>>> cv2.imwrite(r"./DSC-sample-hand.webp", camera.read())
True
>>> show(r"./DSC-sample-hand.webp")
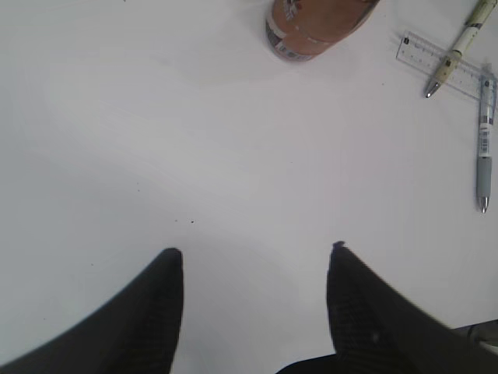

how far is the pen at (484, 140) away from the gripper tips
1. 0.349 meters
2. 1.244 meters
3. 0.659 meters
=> 1
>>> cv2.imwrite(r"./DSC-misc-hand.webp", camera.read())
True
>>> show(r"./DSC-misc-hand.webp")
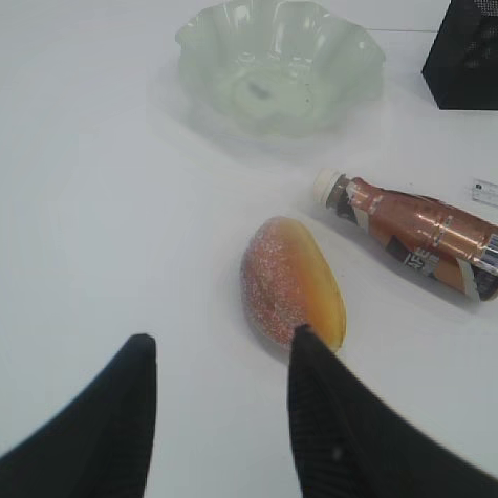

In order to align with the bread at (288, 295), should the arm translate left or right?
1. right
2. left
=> 1
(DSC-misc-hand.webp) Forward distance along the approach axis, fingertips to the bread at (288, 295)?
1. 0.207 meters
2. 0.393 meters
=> 1
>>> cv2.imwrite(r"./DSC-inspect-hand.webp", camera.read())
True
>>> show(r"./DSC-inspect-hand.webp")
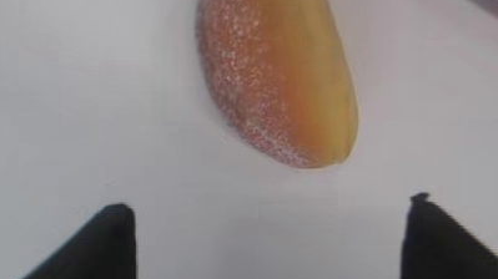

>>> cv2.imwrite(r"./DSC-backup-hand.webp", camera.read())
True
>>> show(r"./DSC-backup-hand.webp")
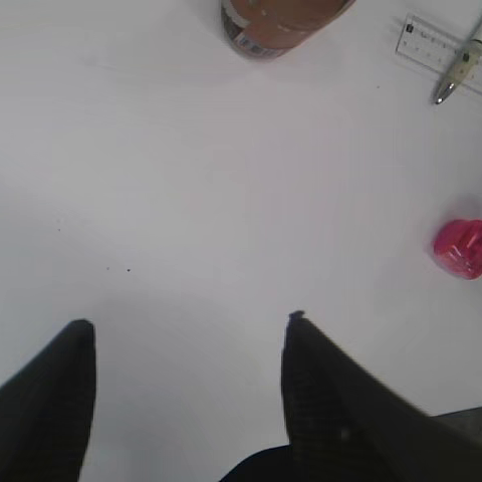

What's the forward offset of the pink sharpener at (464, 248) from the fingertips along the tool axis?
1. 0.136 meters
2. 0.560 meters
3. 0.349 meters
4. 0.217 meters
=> 4
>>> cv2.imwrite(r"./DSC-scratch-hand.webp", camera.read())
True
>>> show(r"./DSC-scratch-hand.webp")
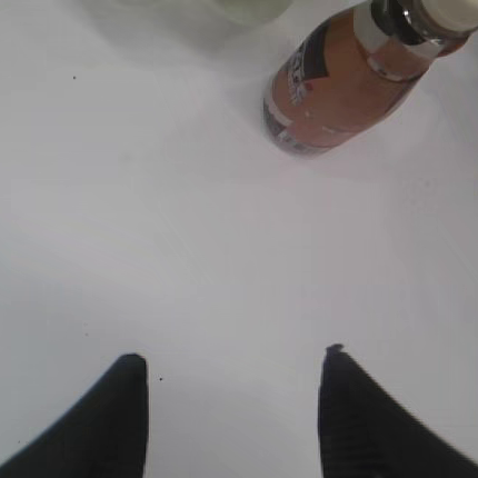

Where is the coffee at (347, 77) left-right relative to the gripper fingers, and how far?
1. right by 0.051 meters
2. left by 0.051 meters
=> 1
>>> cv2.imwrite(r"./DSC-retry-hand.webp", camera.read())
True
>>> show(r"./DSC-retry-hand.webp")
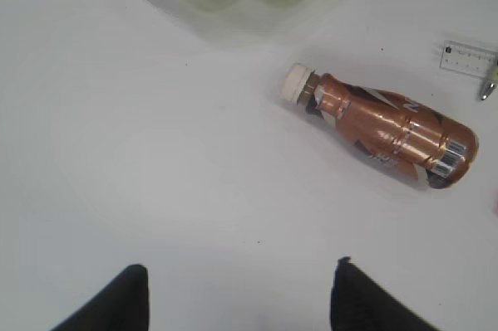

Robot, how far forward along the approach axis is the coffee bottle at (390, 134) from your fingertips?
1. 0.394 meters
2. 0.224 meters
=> 2
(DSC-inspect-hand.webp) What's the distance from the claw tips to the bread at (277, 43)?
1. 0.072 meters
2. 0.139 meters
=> 2
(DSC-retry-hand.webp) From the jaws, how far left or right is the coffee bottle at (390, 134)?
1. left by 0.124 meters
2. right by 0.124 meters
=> 2
